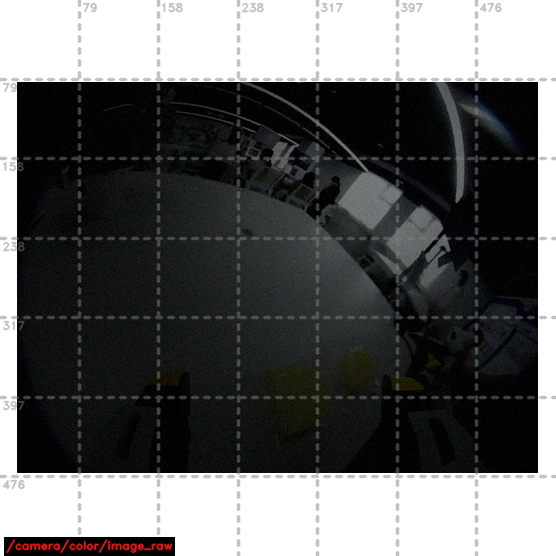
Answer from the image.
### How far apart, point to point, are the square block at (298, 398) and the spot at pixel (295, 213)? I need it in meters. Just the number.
1.005

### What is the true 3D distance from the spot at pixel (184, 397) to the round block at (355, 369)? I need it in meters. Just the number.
0.276

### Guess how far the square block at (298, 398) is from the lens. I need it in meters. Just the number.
0.179

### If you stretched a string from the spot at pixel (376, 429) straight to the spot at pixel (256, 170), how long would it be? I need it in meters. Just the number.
2.734

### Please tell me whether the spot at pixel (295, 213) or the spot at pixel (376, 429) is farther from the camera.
spot at pixel (295, 213)

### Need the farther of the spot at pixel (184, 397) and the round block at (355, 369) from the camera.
round block at (355, 369)

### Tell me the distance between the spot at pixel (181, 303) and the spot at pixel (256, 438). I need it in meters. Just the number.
0.213

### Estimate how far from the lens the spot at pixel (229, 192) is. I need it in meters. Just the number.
0.681

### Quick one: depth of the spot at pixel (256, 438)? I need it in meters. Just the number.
0.152

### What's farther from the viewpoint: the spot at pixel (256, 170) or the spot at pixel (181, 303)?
spot at pixel (256, 170)

